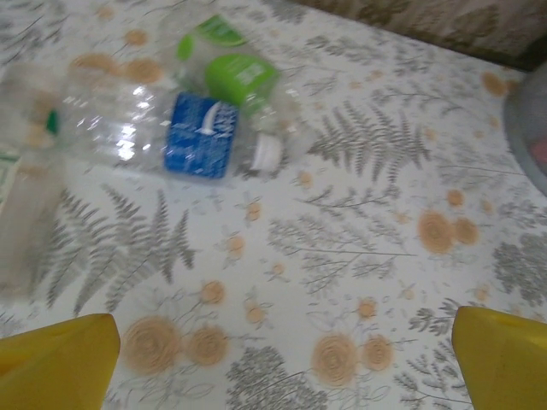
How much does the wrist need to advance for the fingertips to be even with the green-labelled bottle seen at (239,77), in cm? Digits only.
22.0
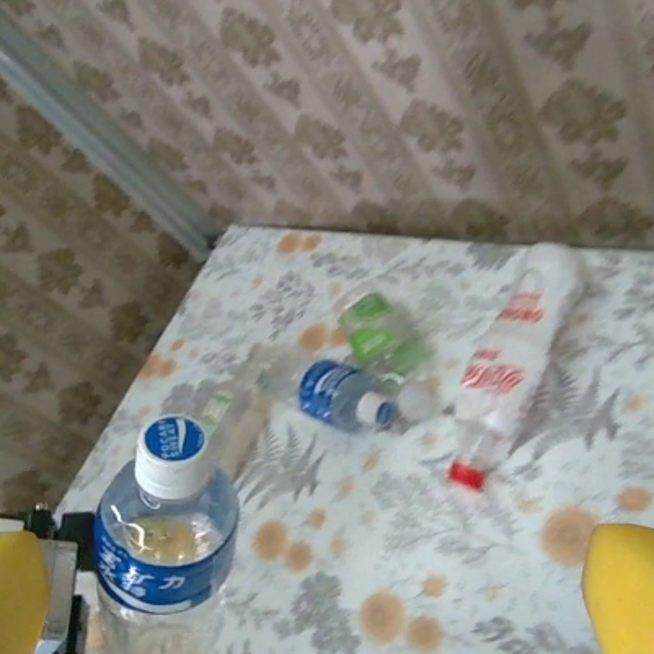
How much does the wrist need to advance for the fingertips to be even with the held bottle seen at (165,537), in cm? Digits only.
13.6
